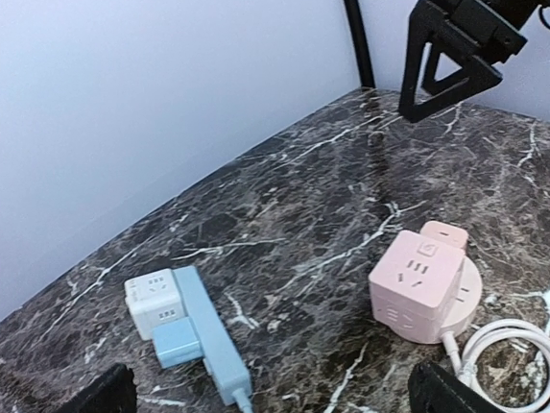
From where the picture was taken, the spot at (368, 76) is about 0.863 meters away.
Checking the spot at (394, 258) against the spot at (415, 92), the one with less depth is the spot at (415, 92).
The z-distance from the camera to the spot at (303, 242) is 0.416 meters.
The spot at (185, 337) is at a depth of 0.283 meters.
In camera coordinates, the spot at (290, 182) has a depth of 0.538 meters.
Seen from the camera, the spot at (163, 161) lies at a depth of 0.614 meters.
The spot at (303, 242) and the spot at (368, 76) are 0.651 meters apart.
